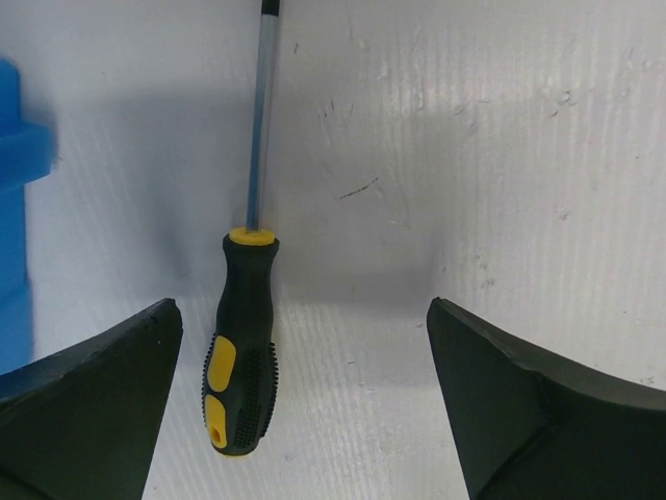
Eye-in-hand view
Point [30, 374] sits eighty-two millimetres from the camera.
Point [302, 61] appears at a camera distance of one hundred thirty-one millimetres.
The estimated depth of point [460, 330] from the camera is one hundred twenty millimetres.
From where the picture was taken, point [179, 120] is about one hundred thirty-seven millimetres away.
